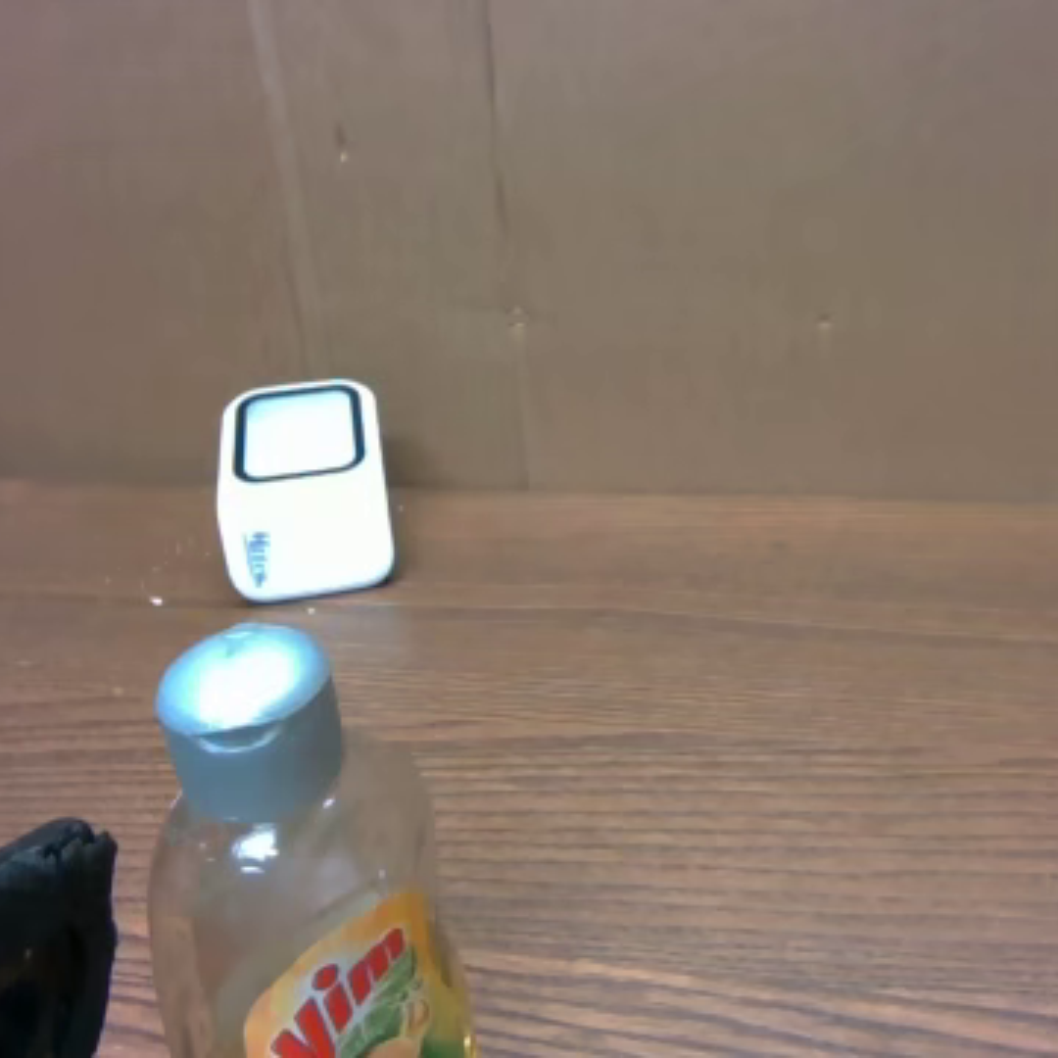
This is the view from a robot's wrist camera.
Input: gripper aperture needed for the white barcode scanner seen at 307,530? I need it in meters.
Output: 0.086 m or so.
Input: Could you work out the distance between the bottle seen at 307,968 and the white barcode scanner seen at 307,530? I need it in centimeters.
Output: Straight line: 35.9 cm.
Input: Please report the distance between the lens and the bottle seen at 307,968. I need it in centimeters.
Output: That's 17.8 cm.
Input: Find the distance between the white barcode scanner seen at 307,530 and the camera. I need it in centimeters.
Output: Depth: 51.1 cm.
